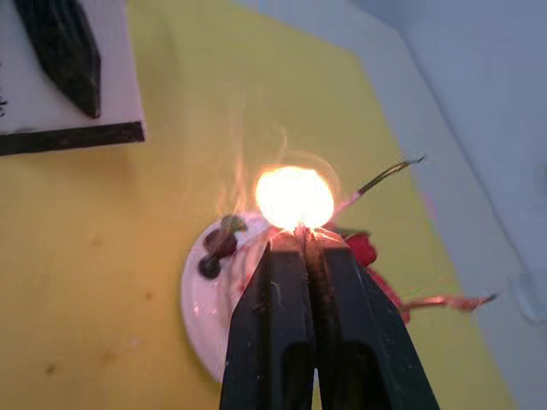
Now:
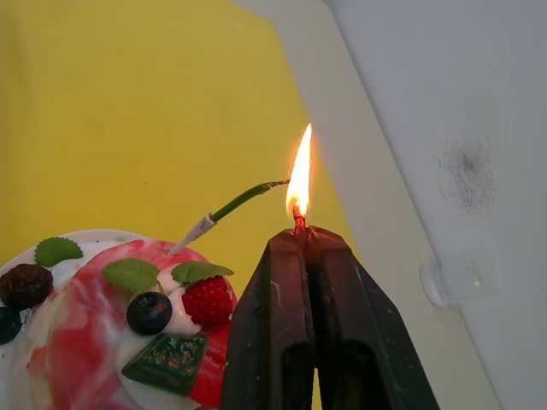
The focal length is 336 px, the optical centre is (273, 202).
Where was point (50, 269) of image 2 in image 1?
[235, 233]
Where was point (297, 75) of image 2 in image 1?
[379, 98]
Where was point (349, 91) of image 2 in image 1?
[425, 111]
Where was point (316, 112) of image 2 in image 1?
[398, 130]
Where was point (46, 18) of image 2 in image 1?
[206, 63]
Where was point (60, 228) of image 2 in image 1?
[229, 210]
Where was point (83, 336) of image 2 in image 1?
hidden
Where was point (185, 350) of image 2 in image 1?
hidden
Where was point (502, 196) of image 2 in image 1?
out of view
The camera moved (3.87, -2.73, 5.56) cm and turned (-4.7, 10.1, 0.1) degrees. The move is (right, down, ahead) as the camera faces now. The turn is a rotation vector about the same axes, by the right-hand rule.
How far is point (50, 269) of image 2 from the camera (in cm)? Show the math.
Match in image 1: (235, 233)
Lens distortion: small
Without the rotation = (235, 233) rotated by (4.7, -10.1, -0.1) degrees = (173, 206)
Parallax in x = 173 - 50 = 123 px
Pixels from centre = 173 - 273 = -100 px
Depth = (focal length × move right - pixels from centre × move ahead) / parallax = (336 × 3.87 - (-100) × 5.56) / 123 = (1300.32 - (-556)) / 123 = 1856.32 / 123 = 15.1 cm
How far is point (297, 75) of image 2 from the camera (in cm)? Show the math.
Match in image 1: (379, 98)
Lens distortion: small
Without the rotation = (379, 98) rotated by (4.7, -10.1, -0.1) degrees = (319, 72)
Parallax in x = 319 - 297 = 22 px
Pixels from centre = 319 - 273 = 46 px
Depth = (focal length × move right - pixels from centre × move ahead) / parallax = (336 × 3.87 - 46 × 5.56) / 22 = (1300.32 - 255.76) / 22 = 1044.56 / 22 = 47.5 cm
